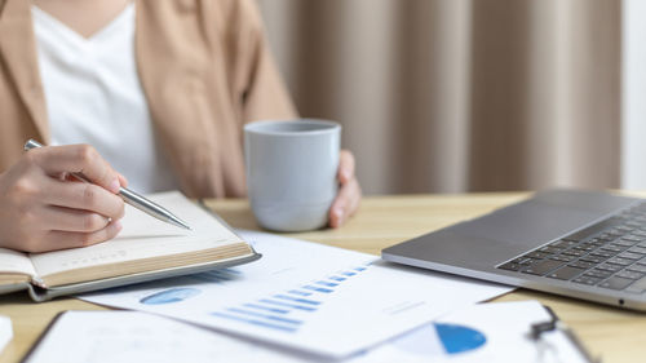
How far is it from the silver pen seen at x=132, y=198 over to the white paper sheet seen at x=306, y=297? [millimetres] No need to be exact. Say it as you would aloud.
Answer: One hundred eighty millimetres.
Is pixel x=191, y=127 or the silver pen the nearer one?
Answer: The silver pen.
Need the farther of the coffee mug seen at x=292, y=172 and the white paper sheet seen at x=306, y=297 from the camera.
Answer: The coffee mug.
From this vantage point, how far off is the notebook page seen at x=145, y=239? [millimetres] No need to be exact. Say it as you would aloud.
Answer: Eight hundred forty-eight millimetres.
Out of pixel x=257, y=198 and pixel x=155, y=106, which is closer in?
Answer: Pixel x=257, y=198.
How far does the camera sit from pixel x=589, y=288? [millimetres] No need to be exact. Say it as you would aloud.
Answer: Seven hundred fifty-seven millimetres.
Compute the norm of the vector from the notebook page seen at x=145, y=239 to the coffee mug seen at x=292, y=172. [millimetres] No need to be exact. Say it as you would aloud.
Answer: One hundred fifty-seven millimetres.
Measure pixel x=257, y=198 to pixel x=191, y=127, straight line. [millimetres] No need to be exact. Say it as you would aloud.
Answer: Two hundred seventy millimetres.
